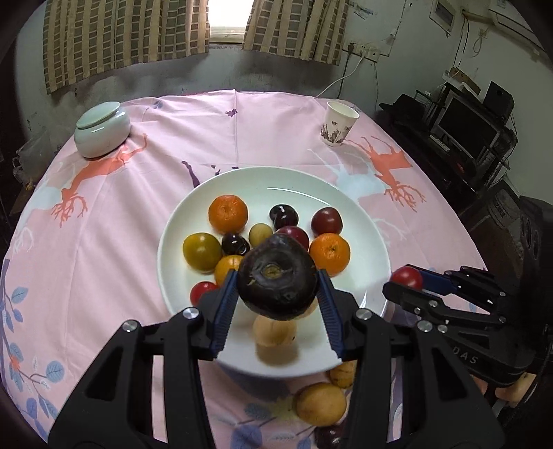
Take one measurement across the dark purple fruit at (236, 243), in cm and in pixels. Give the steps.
True size ≈ 2.8 cm
Edges: (221, 243), (249, 244)
Size in pixels = √((249 − 221)² + (244 − 243)²) = 28 px
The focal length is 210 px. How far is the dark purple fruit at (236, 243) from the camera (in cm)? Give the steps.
Distance from the camera = focal length × true size / size in pixels = 210 × 2.8 / 28 = 21.0 cm
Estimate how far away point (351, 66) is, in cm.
90.7
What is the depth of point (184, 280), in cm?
19.3
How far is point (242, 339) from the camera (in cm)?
17.3
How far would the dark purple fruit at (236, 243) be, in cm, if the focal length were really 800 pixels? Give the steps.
Distance from the camera = focal length × true size / size in pixels = 800 × 2.8 / 28 = 80.0 cm
